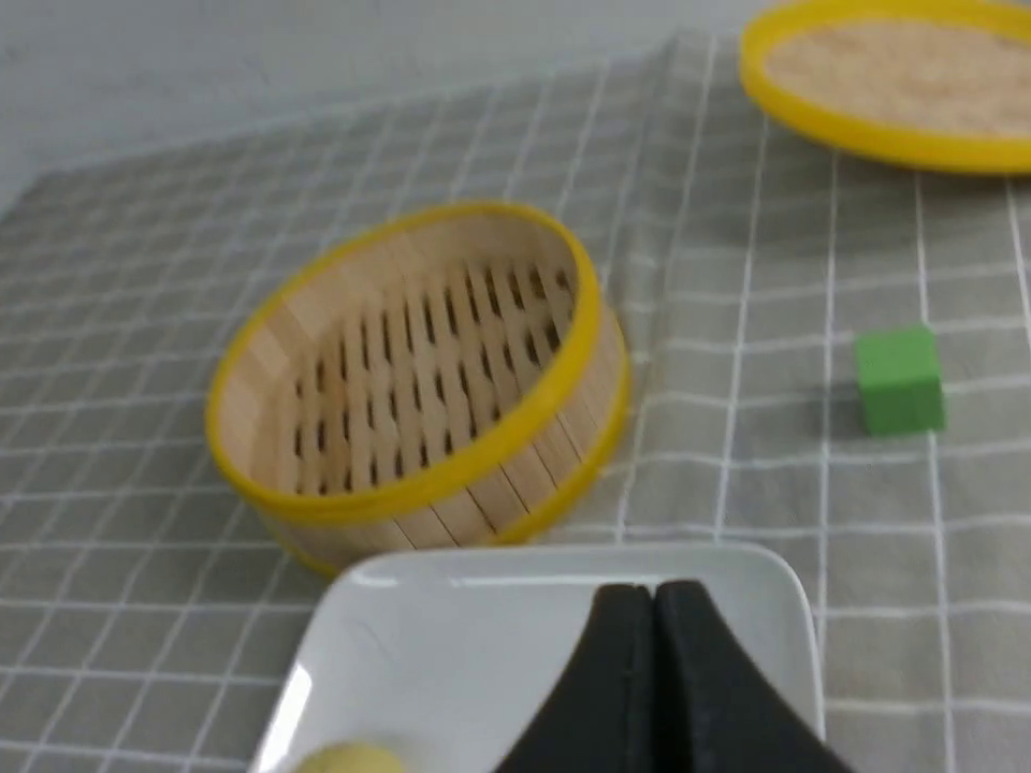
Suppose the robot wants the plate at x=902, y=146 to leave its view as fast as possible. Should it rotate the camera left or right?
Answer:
left
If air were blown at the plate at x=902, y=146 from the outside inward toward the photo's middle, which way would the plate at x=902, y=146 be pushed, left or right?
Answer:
left
